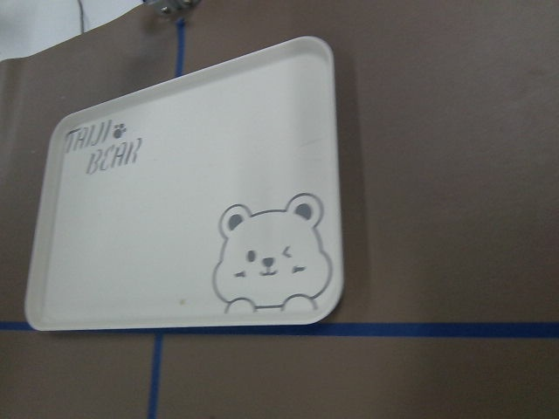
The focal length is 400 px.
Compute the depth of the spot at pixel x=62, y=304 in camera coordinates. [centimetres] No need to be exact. 46 cm
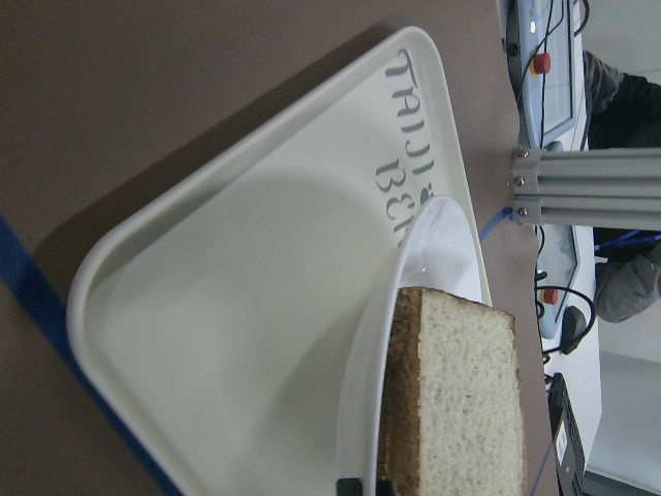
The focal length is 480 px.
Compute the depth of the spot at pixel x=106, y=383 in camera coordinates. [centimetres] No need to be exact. 17 cm
